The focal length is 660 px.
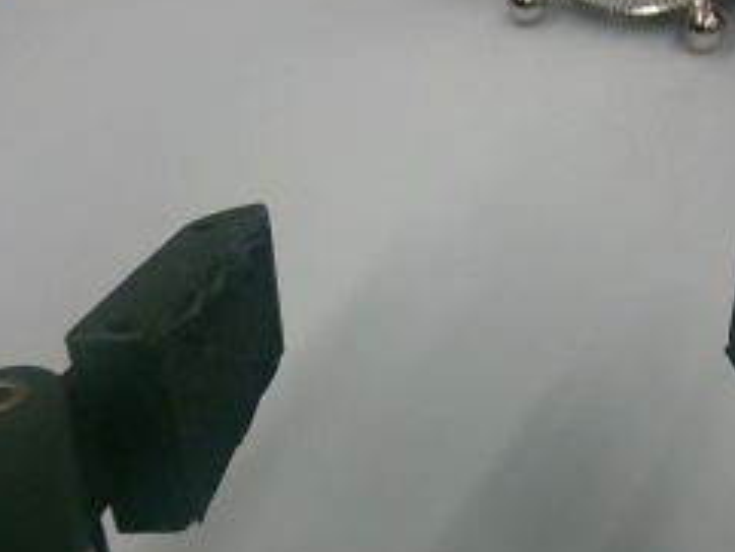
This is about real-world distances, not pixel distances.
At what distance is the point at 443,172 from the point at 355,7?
0.302 ft

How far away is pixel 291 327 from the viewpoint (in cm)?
17.2

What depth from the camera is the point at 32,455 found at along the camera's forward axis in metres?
0.068

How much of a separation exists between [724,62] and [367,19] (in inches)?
4.80

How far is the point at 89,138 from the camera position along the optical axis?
0.240 metres

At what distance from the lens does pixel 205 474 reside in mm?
86

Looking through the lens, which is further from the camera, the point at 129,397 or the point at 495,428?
the point at 495,428

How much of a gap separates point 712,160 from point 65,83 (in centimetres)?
22.7

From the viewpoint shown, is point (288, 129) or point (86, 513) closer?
point (86, 513)

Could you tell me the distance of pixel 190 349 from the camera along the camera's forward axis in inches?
3.25

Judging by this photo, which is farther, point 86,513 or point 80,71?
point 80,71

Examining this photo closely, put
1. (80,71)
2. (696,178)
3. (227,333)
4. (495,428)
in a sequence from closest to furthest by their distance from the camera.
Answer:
(227,333) < (495,428) < (696,178) < (80,71)

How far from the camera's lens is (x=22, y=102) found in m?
0.263

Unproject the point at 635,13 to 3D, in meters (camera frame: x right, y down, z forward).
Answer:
(0.081, -0.079, 0.190)

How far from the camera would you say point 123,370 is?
3.05 inches

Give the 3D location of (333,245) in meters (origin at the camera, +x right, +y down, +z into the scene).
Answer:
(-0.008, -0.008, 0.184)

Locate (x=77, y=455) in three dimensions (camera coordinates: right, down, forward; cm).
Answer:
(-2.9, 1.8, 7.1)

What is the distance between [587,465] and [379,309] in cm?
6.3

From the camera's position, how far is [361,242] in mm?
182

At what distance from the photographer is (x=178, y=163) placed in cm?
22.0

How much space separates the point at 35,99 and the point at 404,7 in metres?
0.139

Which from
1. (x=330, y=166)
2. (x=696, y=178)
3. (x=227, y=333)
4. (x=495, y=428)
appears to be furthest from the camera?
(x=330, y=166)

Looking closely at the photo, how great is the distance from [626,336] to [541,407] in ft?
0.085
